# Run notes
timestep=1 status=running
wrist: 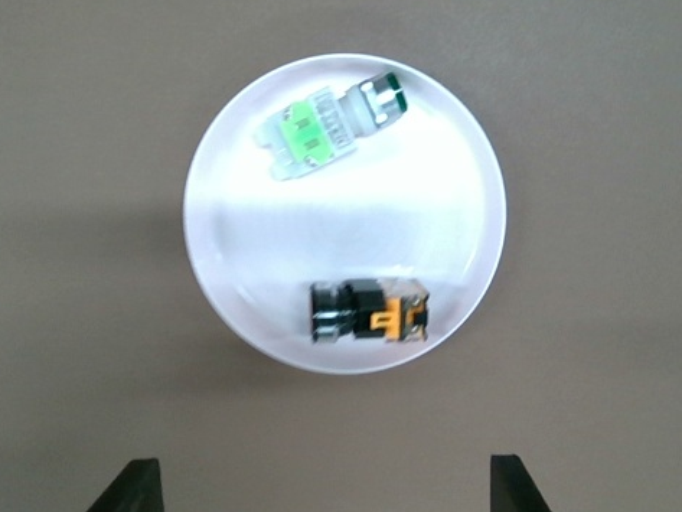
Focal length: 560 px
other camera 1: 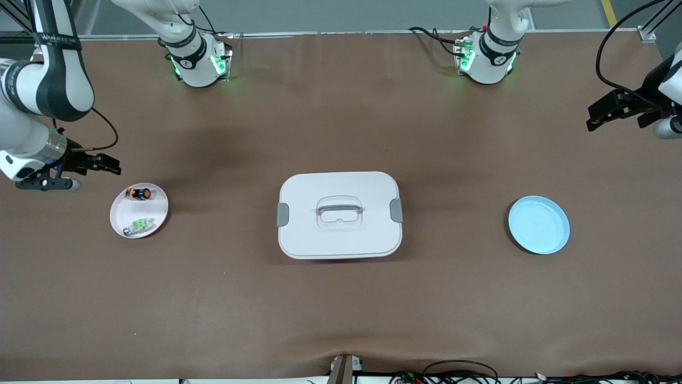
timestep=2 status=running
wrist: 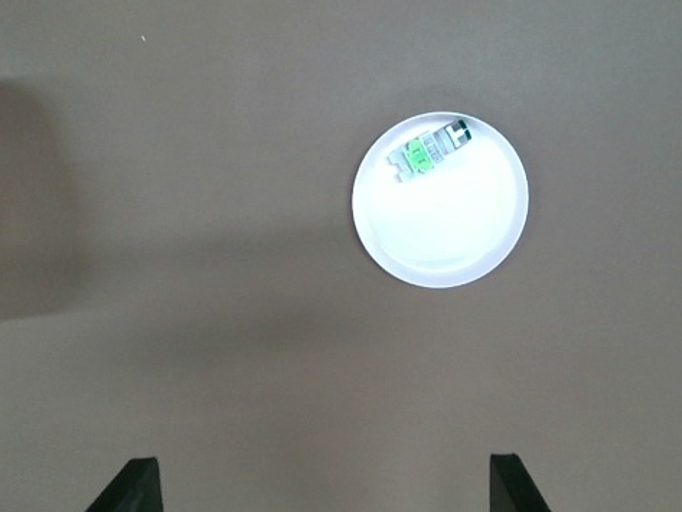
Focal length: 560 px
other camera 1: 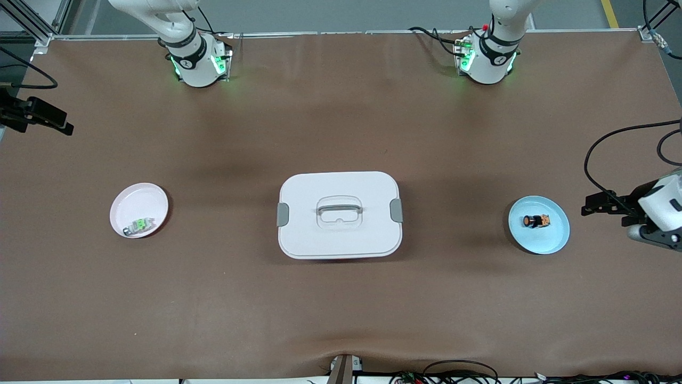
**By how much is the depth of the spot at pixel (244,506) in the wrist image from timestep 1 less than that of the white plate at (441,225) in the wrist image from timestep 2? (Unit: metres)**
0.222m

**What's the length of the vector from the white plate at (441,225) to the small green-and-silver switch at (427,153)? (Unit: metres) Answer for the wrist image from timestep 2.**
0.084m

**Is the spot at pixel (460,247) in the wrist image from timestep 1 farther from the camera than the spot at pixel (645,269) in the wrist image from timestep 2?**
no

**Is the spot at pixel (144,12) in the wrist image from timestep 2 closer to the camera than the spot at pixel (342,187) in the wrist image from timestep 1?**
no

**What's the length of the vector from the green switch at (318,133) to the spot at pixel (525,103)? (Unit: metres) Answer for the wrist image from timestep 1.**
0.124m

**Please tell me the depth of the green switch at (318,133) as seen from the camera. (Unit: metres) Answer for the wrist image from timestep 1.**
0.300m

